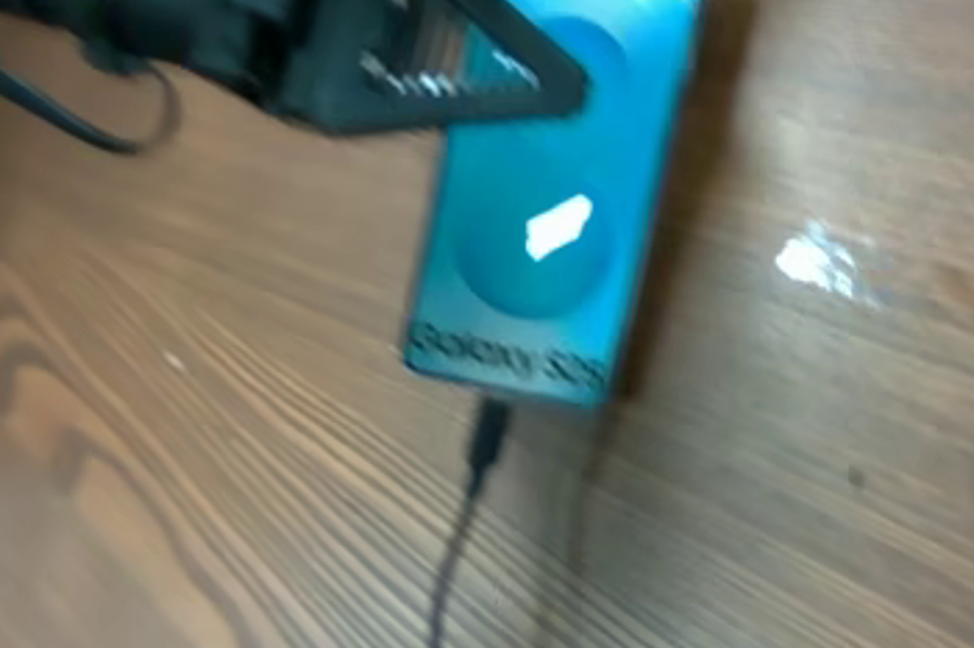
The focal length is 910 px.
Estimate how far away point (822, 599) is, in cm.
25.6
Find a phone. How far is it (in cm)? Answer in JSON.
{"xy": [546, 193], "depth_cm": 28.6}
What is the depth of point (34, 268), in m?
0.605
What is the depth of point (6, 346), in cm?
62.0
